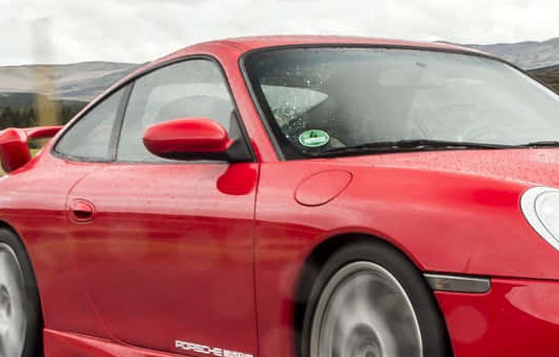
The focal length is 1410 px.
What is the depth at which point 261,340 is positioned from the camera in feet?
13.8

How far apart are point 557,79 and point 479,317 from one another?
2960cm

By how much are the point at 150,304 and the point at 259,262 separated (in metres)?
0.68

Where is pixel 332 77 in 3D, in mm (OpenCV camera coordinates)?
(178, -335, 4713)

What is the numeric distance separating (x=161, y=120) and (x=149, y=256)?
25.2 inches

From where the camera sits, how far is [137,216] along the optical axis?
190 inches

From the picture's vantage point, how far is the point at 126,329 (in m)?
4.91

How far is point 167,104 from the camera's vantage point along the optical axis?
5.14 meters

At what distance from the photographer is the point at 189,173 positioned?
15.3ft

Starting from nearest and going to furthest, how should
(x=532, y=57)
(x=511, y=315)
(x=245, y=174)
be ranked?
1. (x=511, y=315)
2. (x=245, y=174)
3. (x=532, y=57)

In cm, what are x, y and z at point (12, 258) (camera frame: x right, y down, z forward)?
(-108, 33, 575)

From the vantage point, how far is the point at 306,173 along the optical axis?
13.7ft

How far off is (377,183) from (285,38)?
1230mm

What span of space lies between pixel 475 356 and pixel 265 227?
0.91m

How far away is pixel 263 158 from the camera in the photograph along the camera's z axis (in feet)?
14.4

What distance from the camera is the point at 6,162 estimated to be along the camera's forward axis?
20.5ft

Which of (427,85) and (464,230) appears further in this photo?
(427,85)

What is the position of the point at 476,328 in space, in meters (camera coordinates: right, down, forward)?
(0.50, 0.38, 3.51)

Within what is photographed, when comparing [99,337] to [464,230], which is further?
[99,337]

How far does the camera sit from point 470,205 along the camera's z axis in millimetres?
3653

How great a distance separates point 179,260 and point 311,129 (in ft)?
1.98

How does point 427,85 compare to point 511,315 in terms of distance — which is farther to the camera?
point 427,85

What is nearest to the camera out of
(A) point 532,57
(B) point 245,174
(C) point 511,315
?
(C) point 511,315
